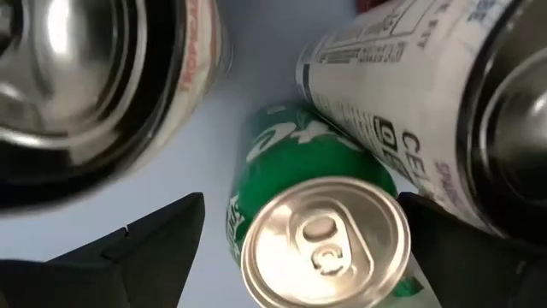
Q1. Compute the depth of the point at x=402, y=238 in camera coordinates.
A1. 3 inches

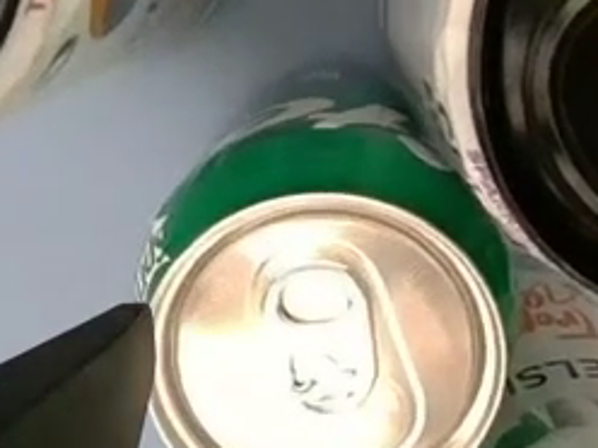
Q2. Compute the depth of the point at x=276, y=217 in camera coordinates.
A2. 4 inches

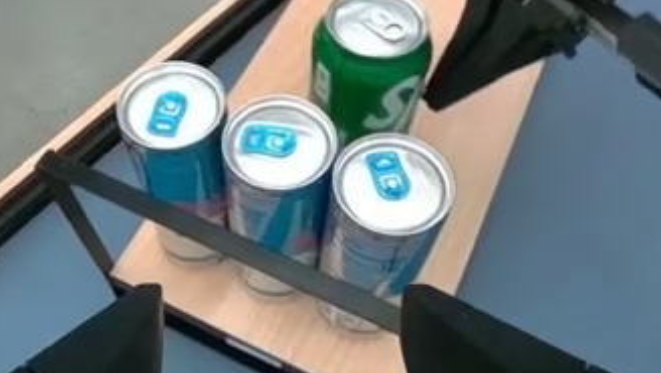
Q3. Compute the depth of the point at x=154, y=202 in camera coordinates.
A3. 11 inches

